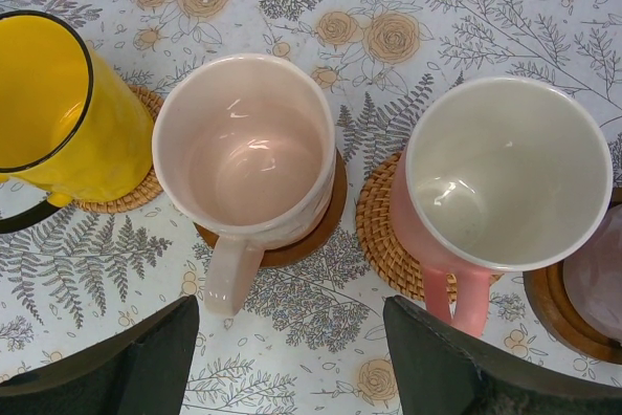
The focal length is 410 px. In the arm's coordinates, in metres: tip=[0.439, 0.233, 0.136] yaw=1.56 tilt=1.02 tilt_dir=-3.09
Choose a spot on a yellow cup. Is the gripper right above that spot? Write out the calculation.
Yellow cup: pixel (28, 93)
Spot straight below the gripper: (312, 310)
Error right in the picture ≈ -0.171 m
Error up in the picture ≈ 0.132 m
Picture right, in the arm's axes = (cos(yaw), sin(yaw)) = (cos(1.56), sin(1.56)) = (0.011, 1.000)
Picture up, in the arm's axes = (-sin(yaw), cos(yaw)) = (-1.000, 0.011)
Move = error right * picture right + error up * picture up = -0.171 * (0.011, 1.000) + 0.132 * (-1.000, 0.011) = (-0.134, -0.170) m
Goal = tip + move = (0.439, 0.233) + (-0.134, -0.170) = (0.305, 0.063) m
Length of the move = sqrt((-0.134)^2 + (-0.170)^2) = 0.216 m
Lined up (within 0.02 m)? 0.216 >= 0.02, so no
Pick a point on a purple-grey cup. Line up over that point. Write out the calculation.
Purple-grey cup: pixel (597, 282)
Spot straight below the gripper: (312, 310)
Error right in the picture ≈ 0.155 m
Error up in the picture ≈ 0.014 m
Picture right, in the arm's axes = (cos(yaw), sin(yaw)) = (cos(1.56), sin(1.56)) = (0.011, 1.000)
Picture up, in the arm's axes = (-sin(yaw), cos(yaw)) = (-1.000, 0.011)
Move = error right * picture right + error up * picture up = 0.155 * (0.011, 1.000) + 0.014 * (-1.000, 0.011) = (-0.012, 0.155) m
Goal = tip + move = (0.439, 0.233) + (-0.012, 0.155) = (0.427, 0.388) m
Length of the move = sqrt((-0.012)^2 + 0.155^2) = 0.155 m
Already lined up (within 0.02 m)? 0.155 >= 0.02, so no
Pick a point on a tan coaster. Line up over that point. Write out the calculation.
Tan coaster: pixel (373, 224)
Spot straight below the gripper: (312, 310)
Error right in the picture ≈ 0.041 m
Error up in the picture ≈ 0.055 m
Picture right, in the arm's axes = (cos(yaw), sin(yaw)) = (cos(1.56), sin(1.56)) = (0.011, 1.000)
Picture up, in the arm's axes = (-sin(yaw), cos(yaw)) = (-1.000, 0.011)
Move = error right * picture right + error up * picture up = 0.041 * (0.011, 1.000) + 0.055 * (-1.000, 0.011) = (-0.055, 0.042) m
Goal = tip + move = (0.439, 0.233) + (-0.055, 0.042) = (0.384, 0.275) m
Length of the move = sqrt((-0.055)^2 + 0.042^2) = 0.069 m
Already lined up (within 0.02 m)? 0.069 >= 0.02, so no
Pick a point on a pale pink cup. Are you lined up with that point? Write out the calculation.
Pale pink cup: pixel (244, 146)
Spot straight below the gripper: (312, 310)
Error right in the picture ≈ -0.042 m
Error up in the picture ≈ 0.108 m
Picture right, in the arm's axes = (cos(yaw), sin(yaw)) = (cos(1.56), sin(1.56)) = (0.011, 1.000)
Picture up, in the arm's axes = (-sin(yaw), cos(yaw)) = (-1.000, 0.011)
Move = error right * picture right + error up * picture up = -0.042 * (0.011, 1.000) + 0.108 * (-1.000, 0.011) = (-0.108, -0.041) m
Goal = tip + move = (0.439, 0.233) + (-0.108, -0.041) = (0.331, 0.192) m
Length of the move = sqrt((-0.108)^2 + (-0.041)^2) = 0.116 m
Lined up (within 0.02 m)? 0.116 >= 0.02, so no
